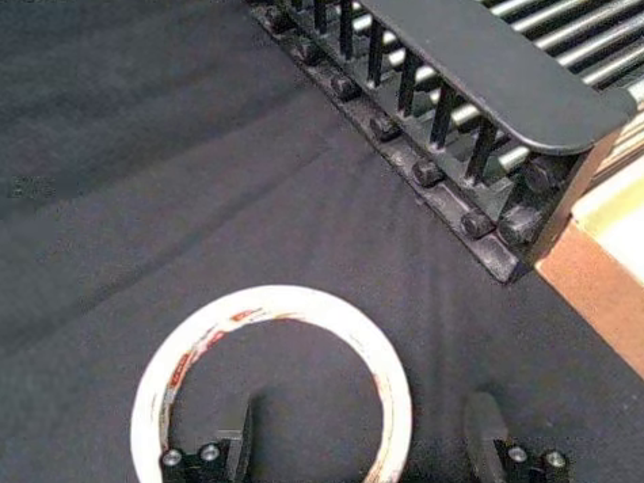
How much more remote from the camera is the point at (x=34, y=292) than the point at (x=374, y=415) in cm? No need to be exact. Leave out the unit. 3
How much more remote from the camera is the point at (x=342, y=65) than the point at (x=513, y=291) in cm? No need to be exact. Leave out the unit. 4
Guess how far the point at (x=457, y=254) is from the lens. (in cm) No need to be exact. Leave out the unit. 22
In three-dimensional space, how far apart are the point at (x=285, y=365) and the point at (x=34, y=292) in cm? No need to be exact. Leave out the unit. 11
